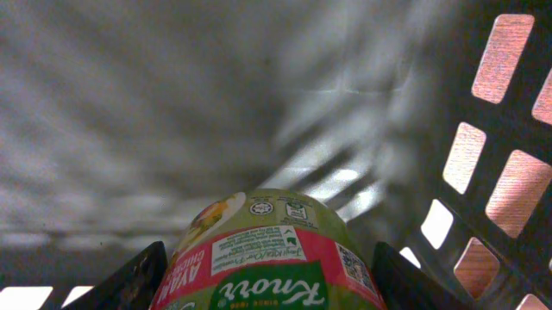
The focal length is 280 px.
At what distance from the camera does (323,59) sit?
11.2 cm

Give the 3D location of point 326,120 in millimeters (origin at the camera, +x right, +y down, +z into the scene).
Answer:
(23, -15, 124)

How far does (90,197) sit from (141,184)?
3.0cm

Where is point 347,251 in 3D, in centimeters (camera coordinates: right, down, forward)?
(1.9, 2.5, 7.2)

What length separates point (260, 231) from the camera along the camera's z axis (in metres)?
0.071

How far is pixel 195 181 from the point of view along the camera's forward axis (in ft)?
0.455

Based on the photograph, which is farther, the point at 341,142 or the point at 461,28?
the point at 341,142

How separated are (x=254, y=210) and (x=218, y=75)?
62 millimetres

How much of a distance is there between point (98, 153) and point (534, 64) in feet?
0.550

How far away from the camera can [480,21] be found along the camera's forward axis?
95 millimetres

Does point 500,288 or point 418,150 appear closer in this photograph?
point 500,288

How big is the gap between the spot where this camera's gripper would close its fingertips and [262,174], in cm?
4.9

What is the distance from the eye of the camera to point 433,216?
120 millimetres

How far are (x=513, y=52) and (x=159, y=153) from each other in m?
0.140

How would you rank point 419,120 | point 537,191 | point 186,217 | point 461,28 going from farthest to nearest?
point 186,217 > point 419,120 > point 461,28 > point 537,191

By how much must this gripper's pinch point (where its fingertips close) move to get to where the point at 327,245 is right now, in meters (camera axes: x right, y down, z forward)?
(0.014, -0.012, -0.025)

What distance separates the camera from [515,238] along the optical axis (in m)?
0.085

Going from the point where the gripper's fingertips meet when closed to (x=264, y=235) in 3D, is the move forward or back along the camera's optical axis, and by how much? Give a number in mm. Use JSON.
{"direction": "back", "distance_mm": 25}

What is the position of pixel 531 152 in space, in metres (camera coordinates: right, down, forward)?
(0.074, 0.000, 0.080)

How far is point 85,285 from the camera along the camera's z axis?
0.165m

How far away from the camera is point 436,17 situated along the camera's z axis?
4.01 inches

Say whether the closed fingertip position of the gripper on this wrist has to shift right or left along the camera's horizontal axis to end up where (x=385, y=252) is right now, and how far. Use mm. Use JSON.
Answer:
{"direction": "right", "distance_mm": 32}

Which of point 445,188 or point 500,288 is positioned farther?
point 445,188

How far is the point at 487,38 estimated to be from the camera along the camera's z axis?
94 mm

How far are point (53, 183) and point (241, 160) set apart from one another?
9.6cm

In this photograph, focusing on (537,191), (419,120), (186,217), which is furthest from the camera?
(186,217)

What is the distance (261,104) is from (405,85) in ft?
0.199
